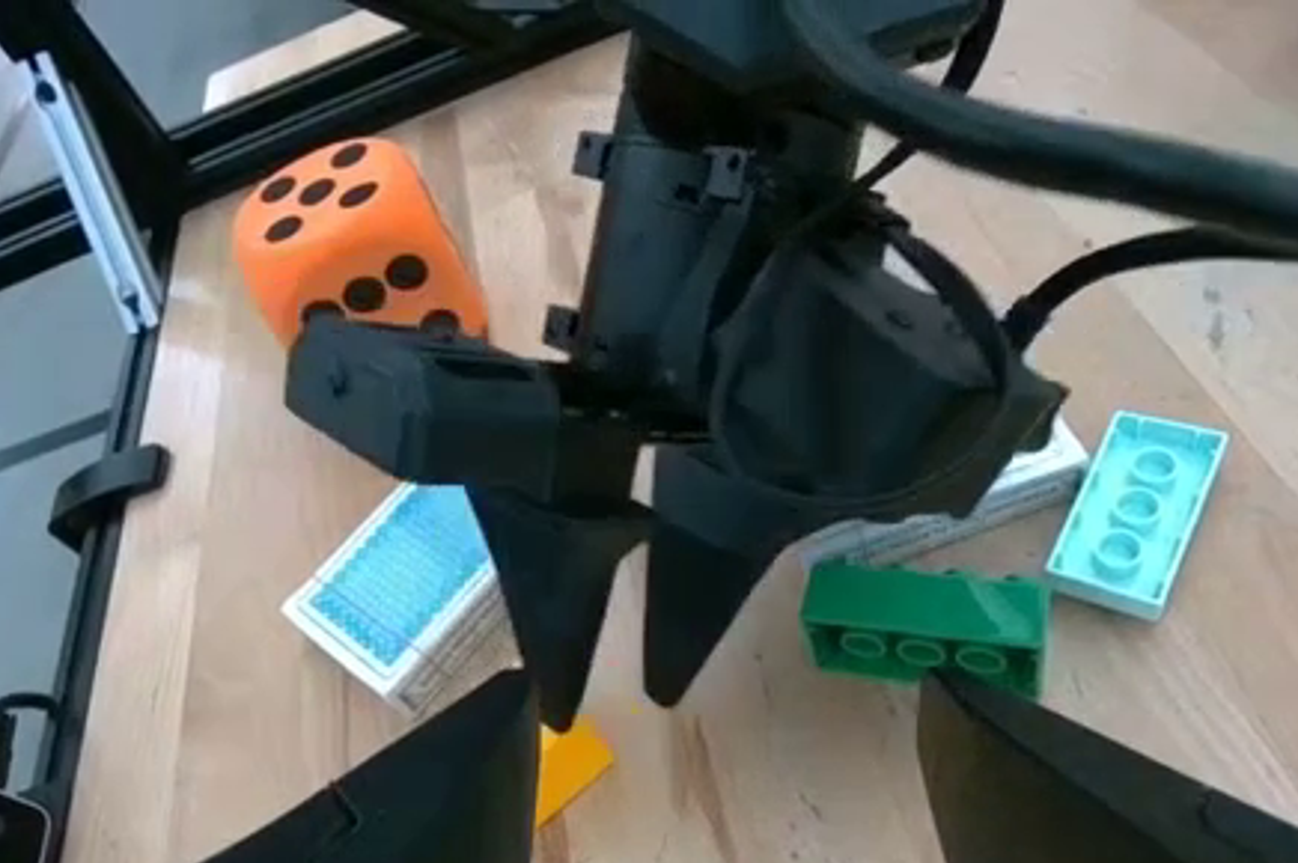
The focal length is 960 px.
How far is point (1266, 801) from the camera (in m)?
0.24
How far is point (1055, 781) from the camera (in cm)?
7.7
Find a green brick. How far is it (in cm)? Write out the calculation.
Position in the image: (924, 620)
Endpoints: (802, 612), (1042, 639)
Size in the image = √((1042 − 802)² + (639 − 612)²) = 242 px
Physical size ≈ 6.2 cm
Depth = focal length × physical size / size in the image = 960 × 6.2 / 242 = 24.6 cm
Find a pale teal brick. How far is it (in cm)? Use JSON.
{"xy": [1135, 510], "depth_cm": 28.1}
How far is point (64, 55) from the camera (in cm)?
51.2
